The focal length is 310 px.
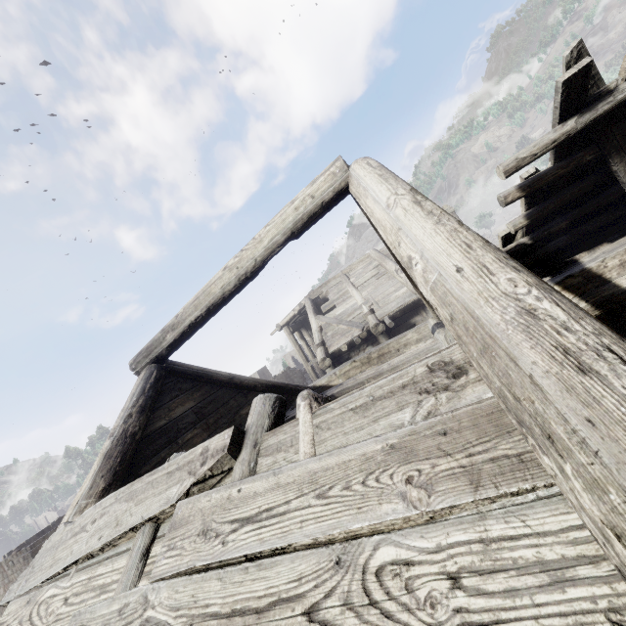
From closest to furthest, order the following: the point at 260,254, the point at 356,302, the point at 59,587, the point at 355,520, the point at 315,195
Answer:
1. the point at 355,520
2. the point at 59,587
3. the point at 315,195
4. the point at 260,254
5. the point at 356,302

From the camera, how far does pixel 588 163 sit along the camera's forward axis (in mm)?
4992

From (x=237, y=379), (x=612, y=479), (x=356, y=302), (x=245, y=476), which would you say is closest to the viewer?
(x=612, y=479)

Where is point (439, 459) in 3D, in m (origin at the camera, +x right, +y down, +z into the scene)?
(0.57, 0.66, 1.42)

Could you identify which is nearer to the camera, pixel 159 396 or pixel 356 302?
pixel 159 396

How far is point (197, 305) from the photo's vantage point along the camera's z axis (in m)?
4.98

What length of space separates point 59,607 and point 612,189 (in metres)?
9.02

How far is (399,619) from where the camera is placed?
1048 mm

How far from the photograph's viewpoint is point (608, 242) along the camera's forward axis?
6113 millimetres

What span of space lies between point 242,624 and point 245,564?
211 millimetres

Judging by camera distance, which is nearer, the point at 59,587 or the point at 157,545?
the point at 157,545

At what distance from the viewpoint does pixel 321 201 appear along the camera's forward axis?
159 inches

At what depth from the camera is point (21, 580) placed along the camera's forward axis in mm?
2947

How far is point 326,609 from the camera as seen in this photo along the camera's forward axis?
1.17m

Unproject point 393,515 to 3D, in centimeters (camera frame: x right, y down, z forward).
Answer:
(34, 85, 131)

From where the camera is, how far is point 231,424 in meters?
6.26

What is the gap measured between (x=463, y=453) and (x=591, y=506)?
55cm

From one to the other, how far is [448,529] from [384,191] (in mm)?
2470

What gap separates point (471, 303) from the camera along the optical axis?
142 cm

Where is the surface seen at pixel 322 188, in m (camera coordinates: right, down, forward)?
(0.12, -1.59, 3.98)

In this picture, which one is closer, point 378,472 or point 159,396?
point 378,472

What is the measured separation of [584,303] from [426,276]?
5200 millimetres

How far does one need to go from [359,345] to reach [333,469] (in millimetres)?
11718
